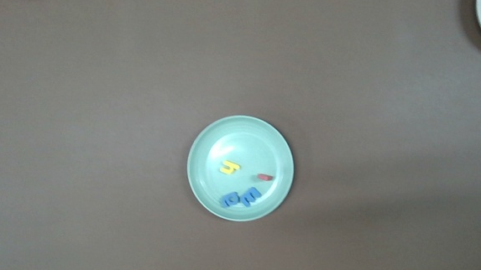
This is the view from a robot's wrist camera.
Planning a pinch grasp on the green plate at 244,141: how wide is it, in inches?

7.9

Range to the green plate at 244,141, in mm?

628

